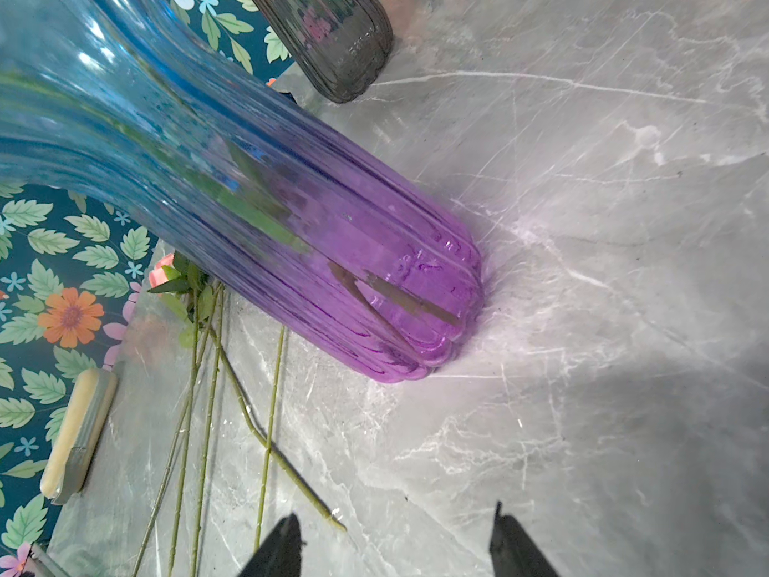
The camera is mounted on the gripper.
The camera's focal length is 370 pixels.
my fingertips and the thin green stem at (266, 481): how far apart? The gap is 23.3 cm.
